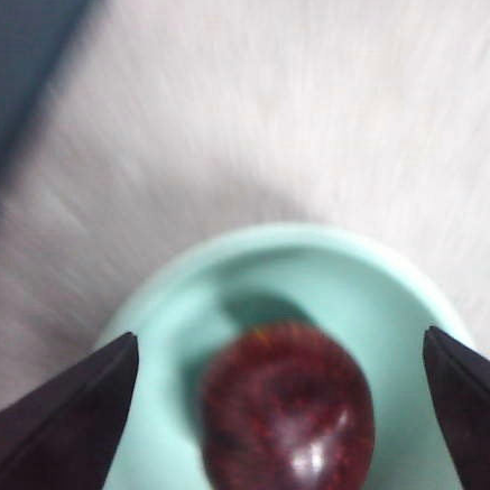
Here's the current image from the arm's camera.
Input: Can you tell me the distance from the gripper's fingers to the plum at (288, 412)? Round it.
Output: Distance is 4 cm.
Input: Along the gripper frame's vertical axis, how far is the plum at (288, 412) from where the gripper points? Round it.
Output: It's 3 cm down in the gripper's frame.
